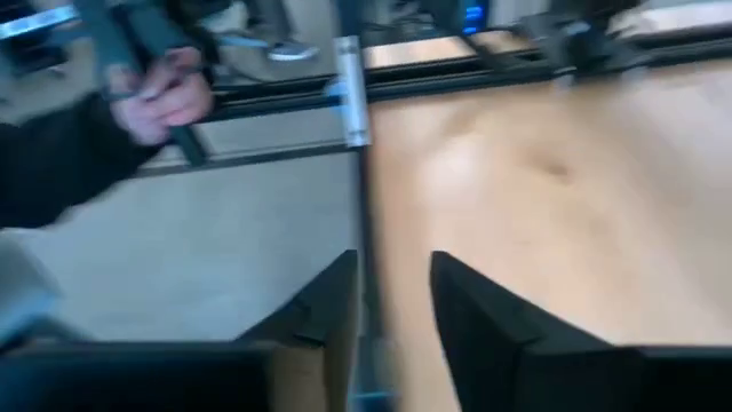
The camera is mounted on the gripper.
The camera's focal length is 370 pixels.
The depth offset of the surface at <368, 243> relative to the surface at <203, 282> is -94.6 cm.
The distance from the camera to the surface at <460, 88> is 58.3 cm.
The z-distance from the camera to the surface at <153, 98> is 33.7 cm.
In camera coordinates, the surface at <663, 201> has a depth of 40.1 cm.
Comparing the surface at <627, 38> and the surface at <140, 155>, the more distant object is the surface at <627, 38>.
